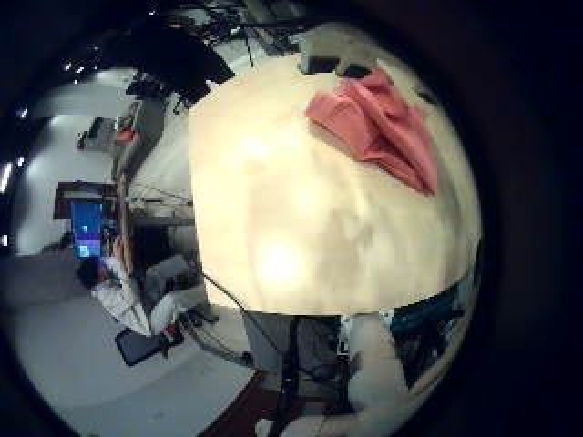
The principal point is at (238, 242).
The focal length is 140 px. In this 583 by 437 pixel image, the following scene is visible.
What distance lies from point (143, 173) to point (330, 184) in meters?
3.456

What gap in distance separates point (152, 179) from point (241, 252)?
8.823 ft

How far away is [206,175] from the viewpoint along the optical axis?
1.224 ft

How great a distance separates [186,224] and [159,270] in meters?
0.485

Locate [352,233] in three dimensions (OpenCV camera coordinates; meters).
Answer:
(0.204, -0.015, 0.199)

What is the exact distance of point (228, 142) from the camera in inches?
12.67

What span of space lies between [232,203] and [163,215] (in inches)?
75.48

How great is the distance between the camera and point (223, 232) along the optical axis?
1.163ft

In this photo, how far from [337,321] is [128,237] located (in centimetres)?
117.1

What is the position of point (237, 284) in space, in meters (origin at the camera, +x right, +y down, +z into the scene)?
(-0.002, 0.111, 0.344)

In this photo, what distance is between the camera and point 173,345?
1039mm

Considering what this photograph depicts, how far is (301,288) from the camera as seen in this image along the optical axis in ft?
0.845

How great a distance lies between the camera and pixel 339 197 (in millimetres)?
205

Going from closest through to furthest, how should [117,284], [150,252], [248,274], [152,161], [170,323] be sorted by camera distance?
1. [248,274]
2. [117,284]
3. [170,323]
4. [150,252]
5. [152,161]

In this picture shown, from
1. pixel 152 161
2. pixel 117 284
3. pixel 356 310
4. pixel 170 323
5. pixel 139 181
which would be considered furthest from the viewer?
pixel 139 181

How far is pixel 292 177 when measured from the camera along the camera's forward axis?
0.249 m

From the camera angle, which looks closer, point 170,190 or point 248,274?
point 248,274

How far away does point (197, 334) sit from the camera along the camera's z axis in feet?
5.355

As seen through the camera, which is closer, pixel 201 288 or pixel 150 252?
pixel 201 288

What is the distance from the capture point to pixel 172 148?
173.3 cm

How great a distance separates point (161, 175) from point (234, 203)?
7.403 feet

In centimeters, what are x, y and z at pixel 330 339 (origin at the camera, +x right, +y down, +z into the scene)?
(25.6, 27.2, 27.9)

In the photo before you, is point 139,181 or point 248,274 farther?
point 139,181
